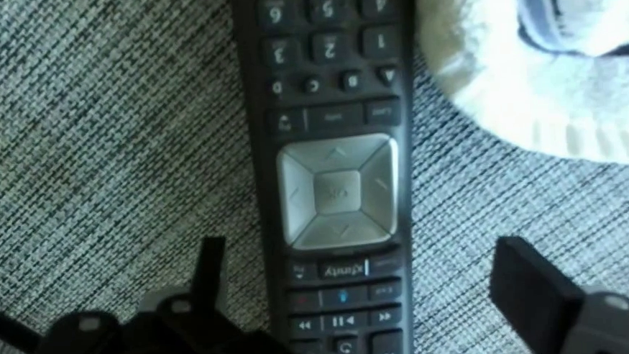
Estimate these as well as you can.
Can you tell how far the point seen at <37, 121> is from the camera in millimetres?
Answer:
161 mm.
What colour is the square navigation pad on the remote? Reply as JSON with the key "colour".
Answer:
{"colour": "silver"}
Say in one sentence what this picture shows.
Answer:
It shows a close view from above of a TV remote lying on textured woven fabric, with a white cloth item beside it and gripper fingers at the lower edge.
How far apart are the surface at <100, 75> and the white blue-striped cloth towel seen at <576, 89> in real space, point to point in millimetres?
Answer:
142 mm.
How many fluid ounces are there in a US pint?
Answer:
There are 16 US fluid ounces in a US pint.
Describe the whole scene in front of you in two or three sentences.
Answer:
A dark remote control lies upside down from my viewpoint on a woven, grey-toned fabric surface. A white, soft-looking cloth item with a bluish band is at the top right. Dark parts of my gripper show along the bottom of the view.
